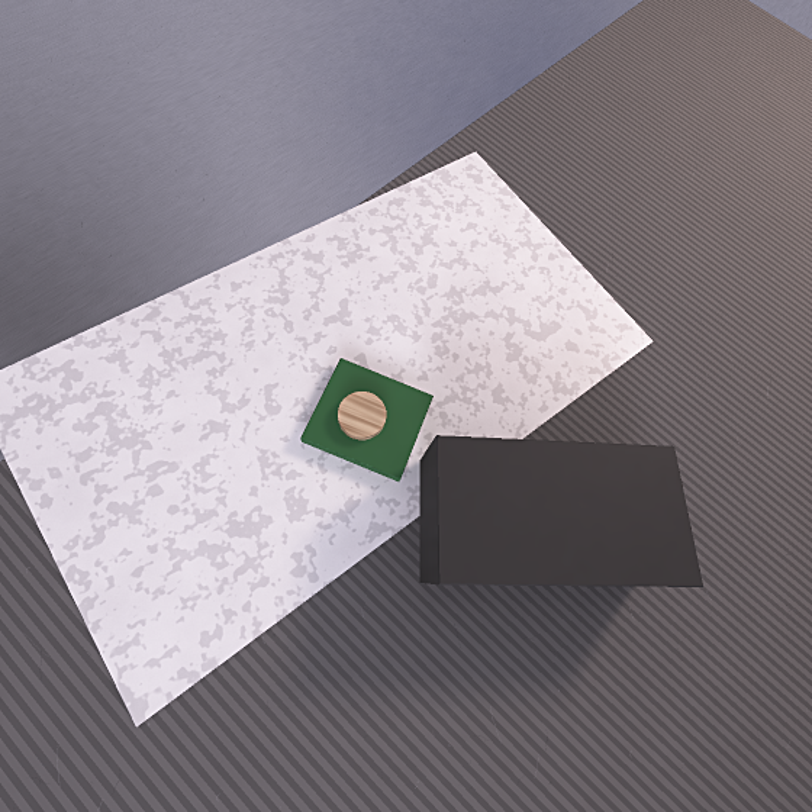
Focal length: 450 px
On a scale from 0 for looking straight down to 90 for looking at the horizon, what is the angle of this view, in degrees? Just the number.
22
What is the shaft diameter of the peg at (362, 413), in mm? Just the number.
39
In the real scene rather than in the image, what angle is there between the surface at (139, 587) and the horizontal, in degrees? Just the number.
0
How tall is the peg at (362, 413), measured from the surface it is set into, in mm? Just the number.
8
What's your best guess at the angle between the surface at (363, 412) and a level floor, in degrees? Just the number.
0
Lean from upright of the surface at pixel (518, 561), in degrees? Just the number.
90
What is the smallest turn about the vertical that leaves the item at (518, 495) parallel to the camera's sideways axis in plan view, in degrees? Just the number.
1
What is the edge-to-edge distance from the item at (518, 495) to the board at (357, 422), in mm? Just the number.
9
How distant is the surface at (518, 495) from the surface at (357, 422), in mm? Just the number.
137
